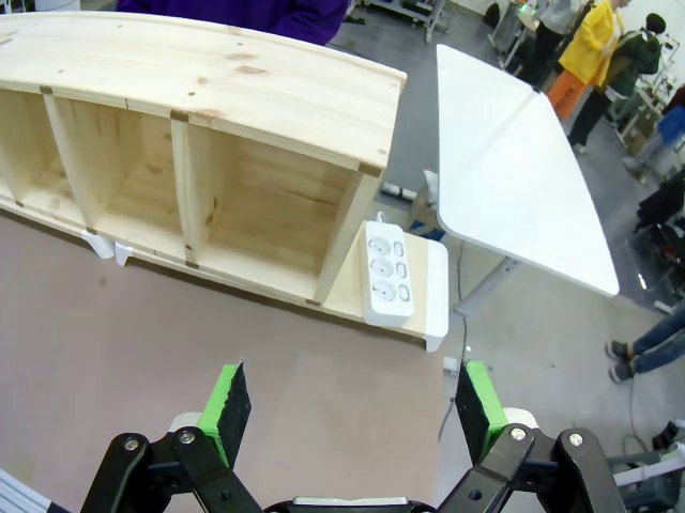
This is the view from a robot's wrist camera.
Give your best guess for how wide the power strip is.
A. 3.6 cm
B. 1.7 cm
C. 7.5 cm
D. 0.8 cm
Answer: C.
